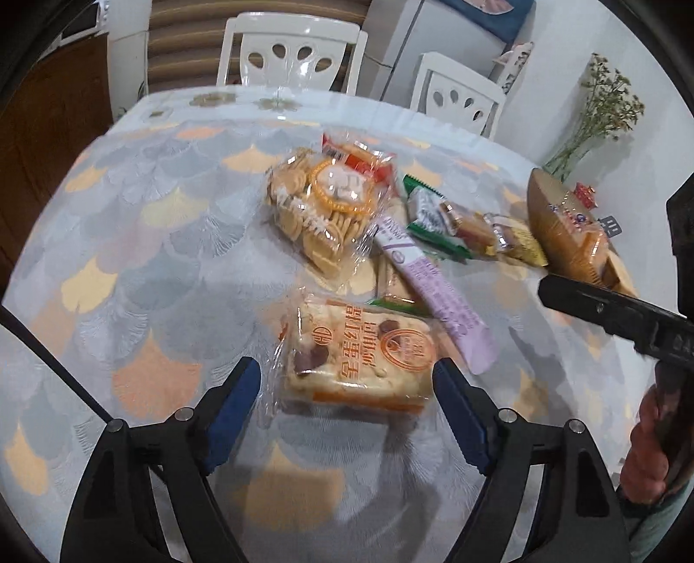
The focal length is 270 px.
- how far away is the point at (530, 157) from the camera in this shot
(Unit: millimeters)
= 674
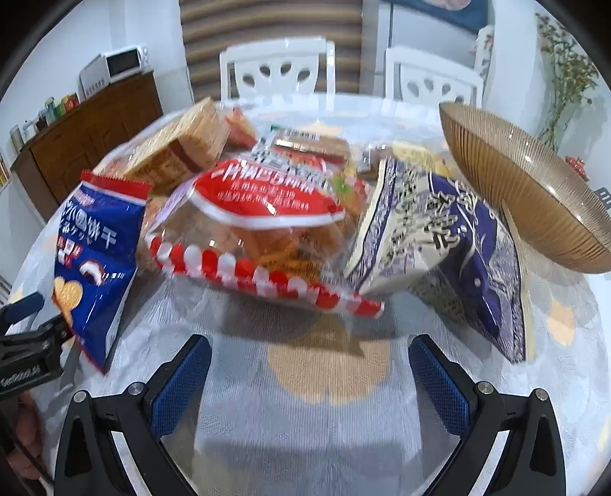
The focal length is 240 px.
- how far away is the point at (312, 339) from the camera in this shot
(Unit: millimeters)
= 102
